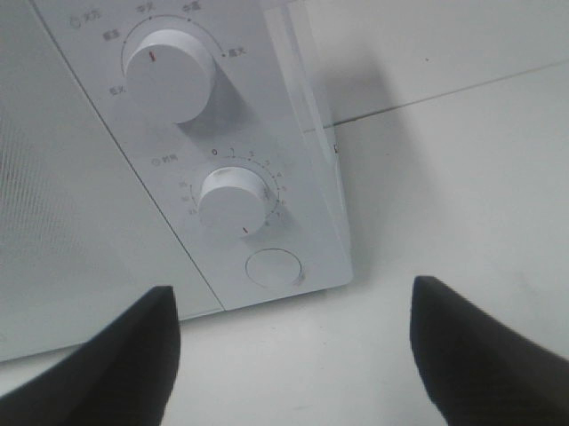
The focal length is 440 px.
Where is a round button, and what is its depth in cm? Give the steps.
Position in the image: (273, 266)
Edges: (245, 268), (300, 268)
Apparent size = 300 - 245 = 55 px
True size ~ 3.4 cm
Distance = focal length * true size / apparent size = 440 * 3.4 / 55 = 27.2 cm
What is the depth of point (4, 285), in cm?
29.0
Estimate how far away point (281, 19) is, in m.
0.222
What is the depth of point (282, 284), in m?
0.287
